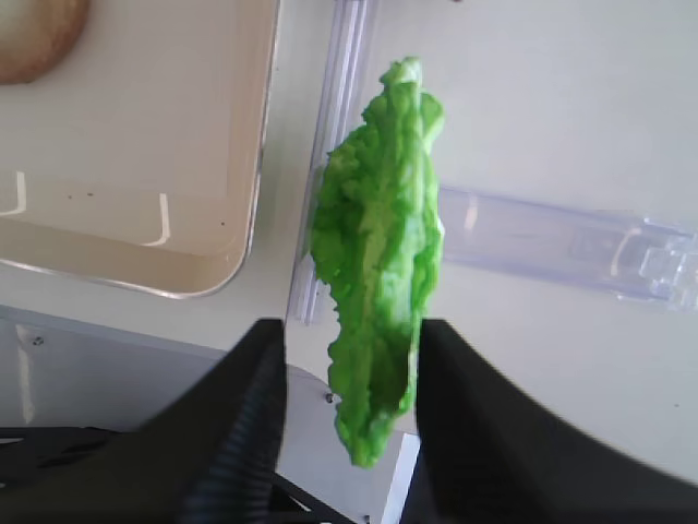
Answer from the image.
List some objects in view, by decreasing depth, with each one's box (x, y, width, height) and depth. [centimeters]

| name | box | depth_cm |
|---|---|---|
| beige plastic tray | [0, 0, 278, 298] | 23.6 |
| clear plastic container | [289, 0, 409, 324] | 23.5 |
| clear plastic strip | [287, 0, 90, 324] | 21.2 |
| brown round object | [0, 0, 89, 84] | 20.8 |

